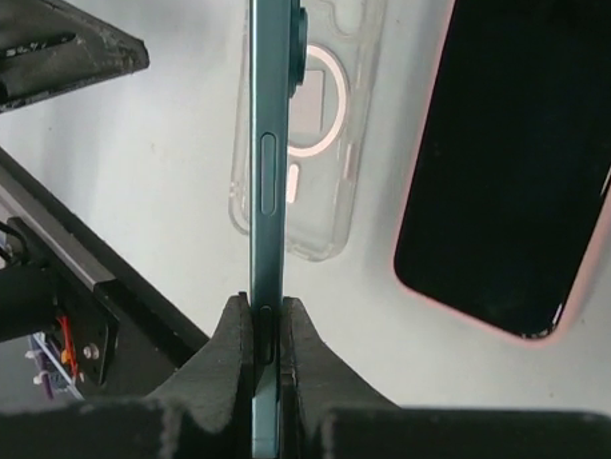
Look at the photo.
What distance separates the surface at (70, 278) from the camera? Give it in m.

about 0.434 m

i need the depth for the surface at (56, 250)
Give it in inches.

about 17.8 in

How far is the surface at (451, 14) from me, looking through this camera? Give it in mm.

about 200 mm

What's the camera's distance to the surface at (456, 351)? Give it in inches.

about 8.9 in

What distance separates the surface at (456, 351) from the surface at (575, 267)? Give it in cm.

about 6.5 cm

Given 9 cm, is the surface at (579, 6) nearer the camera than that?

no

